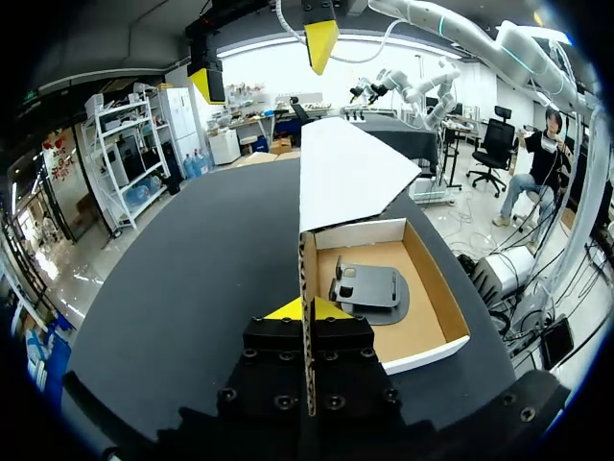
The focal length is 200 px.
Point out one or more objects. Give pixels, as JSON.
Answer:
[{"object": "raised white lid", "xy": [345, 173]}]

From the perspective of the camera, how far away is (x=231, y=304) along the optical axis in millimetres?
231

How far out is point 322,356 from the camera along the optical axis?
0.063 metres

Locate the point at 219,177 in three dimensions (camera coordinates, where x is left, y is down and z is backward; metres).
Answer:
(0.321, -0.174, -0.662)

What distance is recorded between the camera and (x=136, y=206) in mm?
2296

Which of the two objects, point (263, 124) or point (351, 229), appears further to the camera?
point (263, 124)

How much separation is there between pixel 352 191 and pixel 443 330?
0.186m

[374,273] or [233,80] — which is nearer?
[374,273]

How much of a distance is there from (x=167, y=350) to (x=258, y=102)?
5076mm

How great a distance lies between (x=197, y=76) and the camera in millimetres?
111

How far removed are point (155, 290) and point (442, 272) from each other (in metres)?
0.440

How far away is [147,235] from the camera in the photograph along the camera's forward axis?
0.401 metres

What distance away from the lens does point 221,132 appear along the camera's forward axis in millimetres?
3451

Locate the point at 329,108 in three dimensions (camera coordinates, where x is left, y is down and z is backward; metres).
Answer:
(-0.458, -2.606, -3.945)

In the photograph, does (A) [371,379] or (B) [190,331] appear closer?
(A) [371,379]

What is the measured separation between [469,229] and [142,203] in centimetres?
416.9

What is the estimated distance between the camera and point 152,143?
263.6 cm

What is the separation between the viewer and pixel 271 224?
1.214ft
